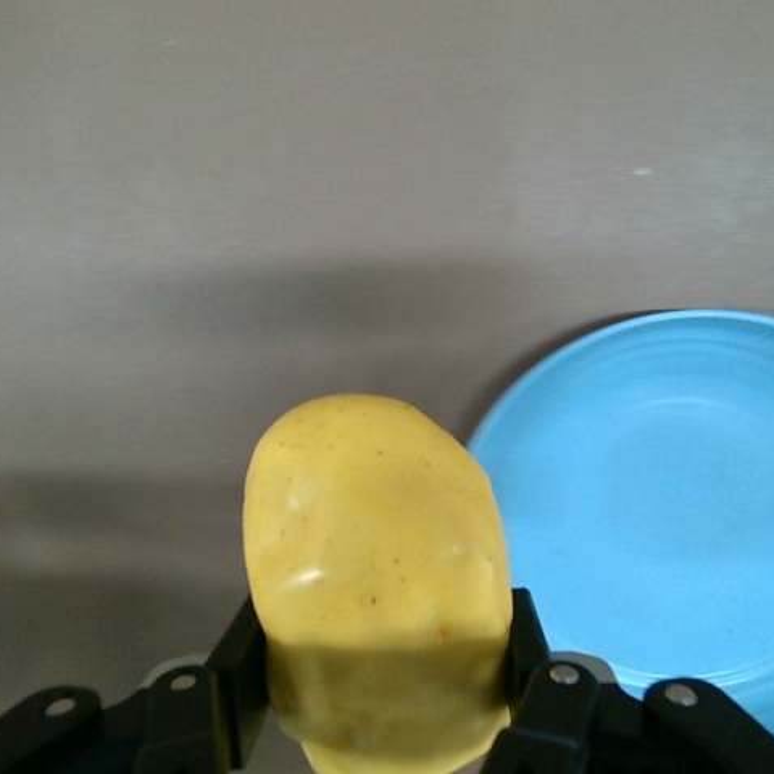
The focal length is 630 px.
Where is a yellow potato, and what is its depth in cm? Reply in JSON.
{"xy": [374, 549], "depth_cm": 12.5}
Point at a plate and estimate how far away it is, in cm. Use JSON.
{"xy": [719, 482], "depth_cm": 26.3}
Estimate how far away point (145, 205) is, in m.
0.285
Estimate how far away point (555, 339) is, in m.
0.269
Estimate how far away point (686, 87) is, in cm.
24.0
